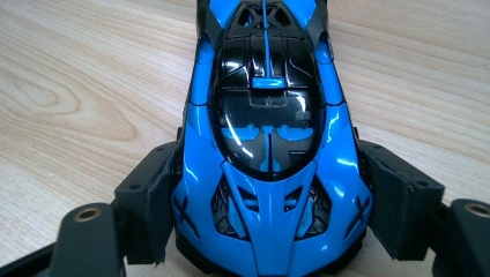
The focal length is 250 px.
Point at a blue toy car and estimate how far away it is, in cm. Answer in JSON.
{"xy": [271, 197], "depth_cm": 7.0}
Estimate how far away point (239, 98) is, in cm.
8.1
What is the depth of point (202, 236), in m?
0.068
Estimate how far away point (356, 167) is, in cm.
7.4
